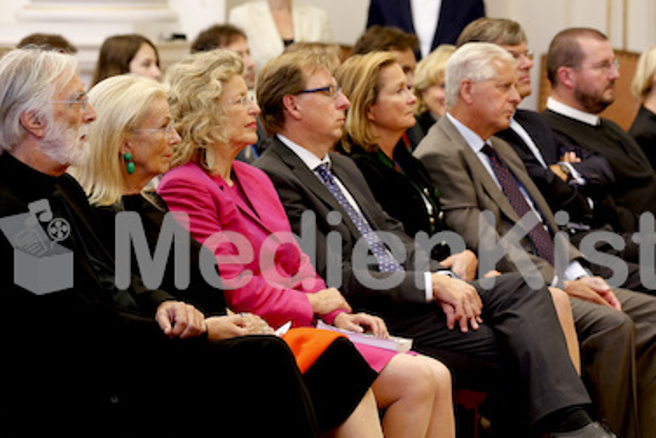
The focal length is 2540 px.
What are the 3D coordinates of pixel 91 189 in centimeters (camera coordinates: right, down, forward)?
(-52, -6, 557)

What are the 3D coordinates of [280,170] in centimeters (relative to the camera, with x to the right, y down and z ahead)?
(-13, -13, 666)

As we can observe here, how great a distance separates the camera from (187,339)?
5052mm

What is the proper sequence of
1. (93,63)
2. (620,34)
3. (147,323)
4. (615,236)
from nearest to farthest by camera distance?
(147,323) < (615,236) < (93,63) < (620,34)

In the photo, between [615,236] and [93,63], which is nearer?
[615,236]

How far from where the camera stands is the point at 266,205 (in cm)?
635

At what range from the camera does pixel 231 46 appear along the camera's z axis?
9.89 m

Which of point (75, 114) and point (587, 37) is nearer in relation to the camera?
point (75, 114)

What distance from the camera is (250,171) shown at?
6410 mm

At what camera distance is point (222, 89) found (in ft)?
20.3

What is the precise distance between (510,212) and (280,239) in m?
1.51

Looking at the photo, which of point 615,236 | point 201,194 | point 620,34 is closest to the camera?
point 201,194

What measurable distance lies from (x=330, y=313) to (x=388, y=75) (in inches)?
46.6

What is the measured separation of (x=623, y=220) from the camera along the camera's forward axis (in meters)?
8.72

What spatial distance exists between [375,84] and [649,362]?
1.18m

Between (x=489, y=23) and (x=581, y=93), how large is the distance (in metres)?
0.45

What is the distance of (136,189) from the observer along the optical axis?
226 inches

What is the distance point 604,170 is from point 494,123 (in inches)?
40.2

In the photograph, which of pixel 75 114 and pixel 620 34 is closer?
pixel 75 114

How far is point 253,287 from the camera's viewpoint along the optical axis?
5.97m

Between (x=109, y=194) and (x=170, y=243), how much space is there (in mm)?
188

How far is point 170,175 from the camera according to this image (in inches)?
240

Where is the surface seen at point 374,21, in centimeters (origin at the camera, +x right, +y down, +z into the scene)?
(23, -99, 1284)
